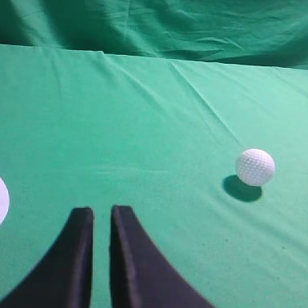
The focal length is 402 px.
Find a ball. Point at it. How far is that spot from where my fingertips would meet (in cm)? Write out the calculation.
Where the fingertips would meet: pixel (105, 236), depth ≈ 12.0 cm
Ball: pixel (255, 166), depth ≈ 42.0 cm
Ahead = object depth - fingertip depth = 42.0 - 12.0 = 30.0 cm
Right of the fingertips ≈ 16.2 cm
Down from the fingertips ≈ 0.5 cm
Straight-line distance = sqrt(ahead^2 + right^2 + down^2) = sqrt(30.0^2 + 16.2^2 + 0.5^2) = 34.1 cm
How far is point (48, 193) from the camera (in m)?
0.378
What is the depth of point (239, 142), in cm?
52.0
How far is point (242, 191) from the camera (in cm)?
43.2
